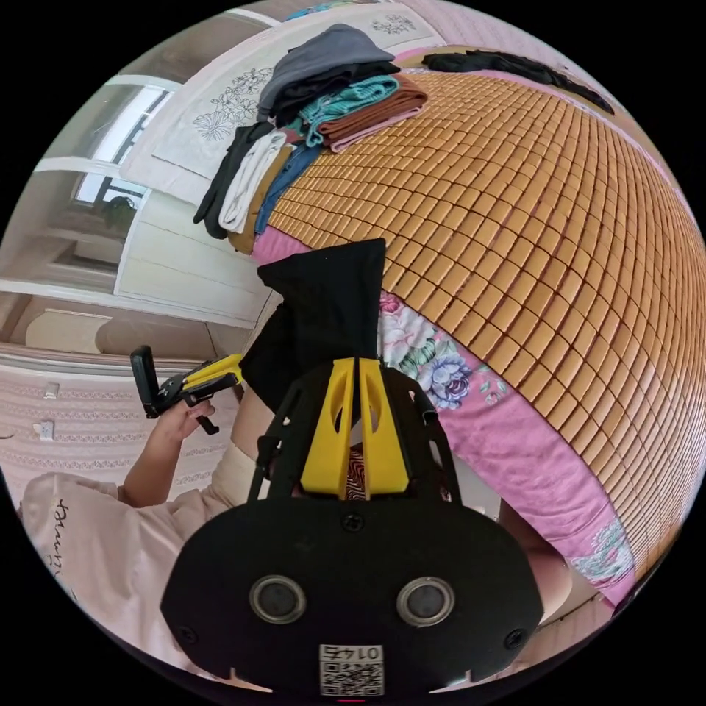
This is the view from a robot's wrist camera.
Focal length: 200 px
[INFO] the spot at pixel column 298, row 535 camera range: 0.040 m.
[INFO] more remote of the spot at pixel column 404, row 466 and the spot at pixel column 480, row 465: The spot at pixel column 480, row 465.
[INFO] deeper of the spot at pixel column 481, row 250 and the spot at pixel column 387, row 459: The spot at pixel column 481, row 250.
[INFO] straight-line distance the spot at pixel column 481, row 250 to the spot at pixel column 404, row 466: 0.321 m.
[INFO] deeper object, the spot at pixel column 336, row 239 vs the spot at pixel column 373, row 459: The spot at pixel column 336, row 239.
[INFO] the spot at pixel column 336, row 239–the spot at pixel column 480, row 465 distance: 0.479 m.
